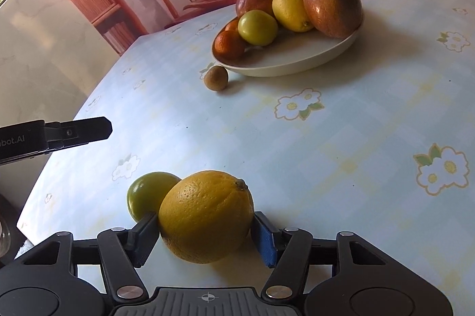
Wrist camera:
Q: i need to know: does the white plate at column 293, row 52 go farther from the camera or closer to the camera when it's moved to the green fruit at column 148, row 191?
A: closer
Q: Answer farther or closer: relative to the camera, which way must the yellow lemon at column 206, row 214 move to reach the small brown fruit at column 215, row 80?
A: farther
Q: Is the white plate at column 293, row 52 to the left or right of the small brown fruit at column 215, row 80 in the image?
A: right
Q: From the camera's view, does the yellow lemon sit to the right or to the left of the white plate at column 293, row 52?
A: left
Q: Compared to the small brown fruit at column 215, row 80, is the green fruit at column 148, row 191 down or up on screen?
A: down
Q: If the fingers spread to 100 mm, is the yellow lemon narrow enough for them?
A: yes
Q: To get the white plate at column 293, row 52 onto the yellow lemon, is the required image direction down or up?
A: down
Q: The white plate at column 293, row 52 is the target. Which way does the green fruit at column 148, row 191 have to move in the image to reach it, right or left?
A: right
